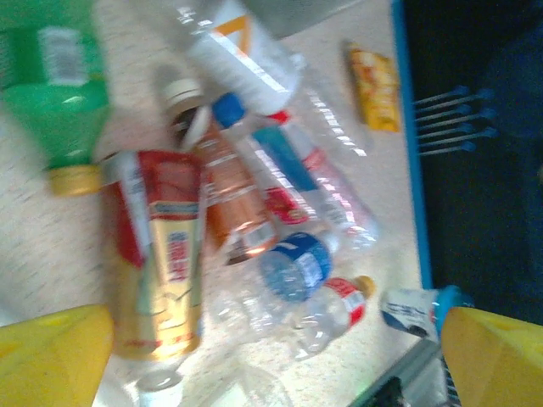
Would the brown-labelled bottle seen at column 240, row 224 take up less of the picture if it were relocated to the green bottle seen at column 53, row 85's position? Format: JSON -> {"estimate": "no"}
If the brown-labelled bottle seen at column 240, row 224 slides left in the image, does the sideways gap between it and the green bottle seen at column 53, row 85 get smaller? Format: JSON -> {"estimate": "yes"}
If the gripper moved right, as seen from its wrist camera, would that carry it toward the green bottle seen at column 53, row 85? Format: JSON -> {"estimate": "no"}
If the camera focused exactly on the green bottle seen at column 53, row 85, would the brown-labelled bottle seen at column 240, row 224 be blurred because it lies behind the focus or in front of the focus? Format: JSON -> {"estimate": "behind the focus"}
